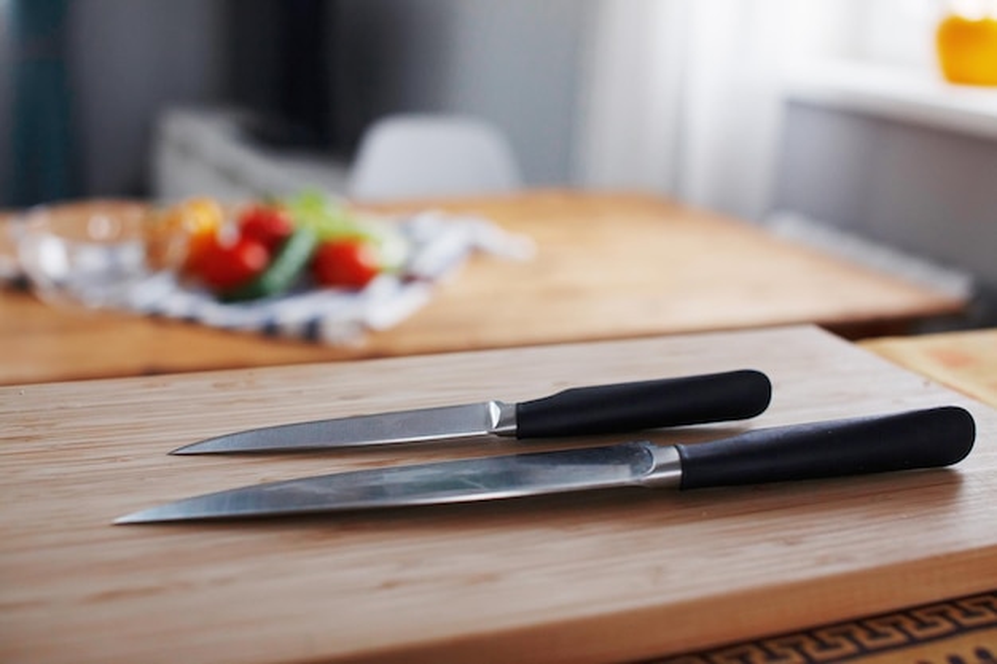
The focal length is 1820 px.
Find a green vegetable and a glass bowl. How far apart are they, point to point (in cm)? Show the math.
Green vegetable: pixel (279, 268), depth ≈ 192.2 cm
Glass bowl: pixel (94, 250), depth ≈ 202.7 cm
Gap in the image plane ≈ 22.0 cm
Depth gap = 202.7 − 192.2 = 10.5 cm
Straight-line distance = √(gap in the image plane² + depth gap²) = √(22.0² + 10.5²) = 24.4 cm
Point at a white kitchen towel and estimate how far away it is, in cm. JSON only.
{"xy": [340, 304], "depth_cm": 186.7}
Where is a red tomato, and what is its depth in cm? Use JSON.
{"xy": [231, 263], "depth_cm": 190.9}
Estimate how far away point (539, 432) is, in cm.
121.2
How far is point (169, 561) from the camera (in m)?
1.11
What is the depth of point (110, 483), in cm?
116.3
